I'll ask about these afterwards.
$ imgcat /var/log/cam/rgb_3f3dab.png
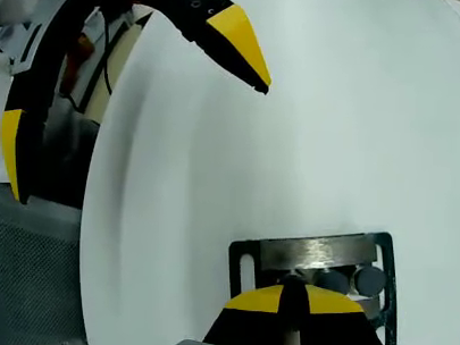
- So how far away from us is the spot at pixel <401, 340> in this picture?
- 13.2 centimetres or so.
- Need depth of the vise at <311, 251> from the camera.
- Around 14.1 centimetres.
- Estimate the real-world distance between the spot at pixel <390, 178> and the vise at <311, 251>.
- They're about 11.2 centimetres apart.
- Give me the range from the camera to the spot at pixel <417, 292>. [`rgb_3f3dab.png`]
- The camera is 14.3 centimetres from the spot at pixel <417, 292>.
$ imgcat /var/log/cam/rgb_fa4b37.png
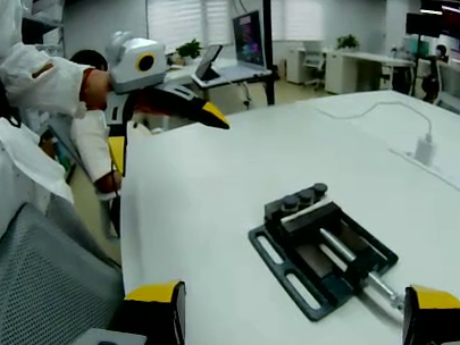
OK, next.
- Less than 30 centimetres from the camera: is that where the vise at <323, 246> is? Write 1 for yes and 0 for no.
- 1
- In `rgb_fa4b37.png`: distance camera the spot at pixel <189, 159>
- I'd say 53.0 centimetres.
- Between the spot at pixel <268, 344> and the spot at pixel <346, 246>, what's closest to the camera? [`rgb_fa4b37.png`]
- Closer: the spot at pixel <268, 344>
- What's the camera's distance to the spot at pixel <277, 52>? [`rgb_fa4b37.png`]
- About 445.4 centimetres from the camera.
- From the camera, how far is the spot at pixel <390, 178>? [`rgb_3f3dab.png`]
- Roughly 18.3 centimetres from the viewpoint.
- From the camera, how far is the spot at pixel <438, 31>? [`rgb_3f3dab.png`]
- Somewhere near 23.3 centimetres.
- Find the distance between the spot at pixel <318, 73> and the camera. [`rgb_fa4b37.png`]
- The spot at pixel <318, 73> sits about 404.1 centimetres away.
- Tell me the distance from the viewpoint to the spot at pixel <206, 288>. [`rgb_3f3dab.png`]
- Approximately 18.8 centimetres.
